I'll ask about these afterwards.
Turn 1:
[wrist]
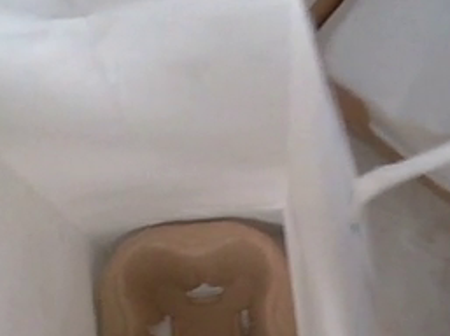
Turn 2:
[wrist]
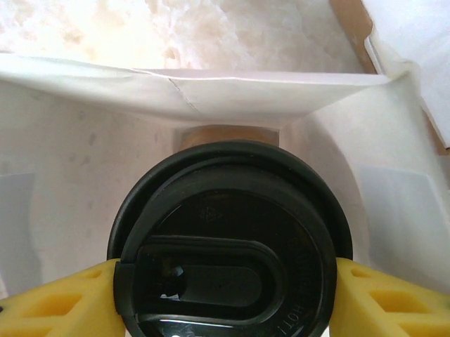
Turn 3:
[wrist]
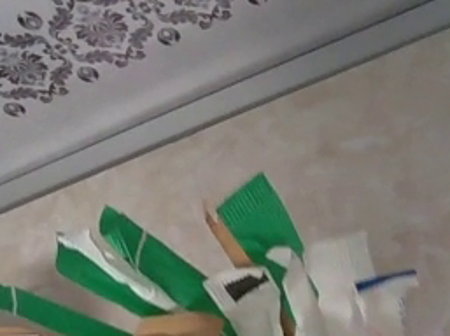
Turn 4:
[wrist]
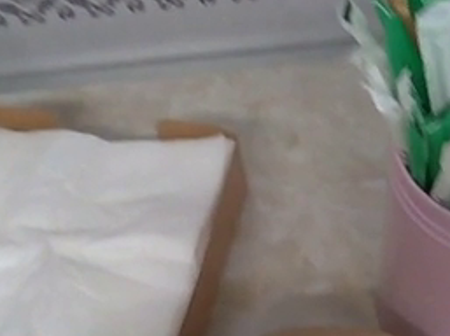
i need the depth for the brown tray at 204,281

16.6 inches

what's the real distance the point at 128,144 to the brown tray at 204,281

4.9 inches

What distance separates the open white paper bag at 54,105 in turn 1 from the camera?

9.0 inches

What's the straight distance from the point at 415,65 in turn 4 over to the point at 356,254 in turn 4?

8.1 inches

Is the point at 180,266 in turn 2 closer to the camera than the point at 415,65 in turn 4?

yes

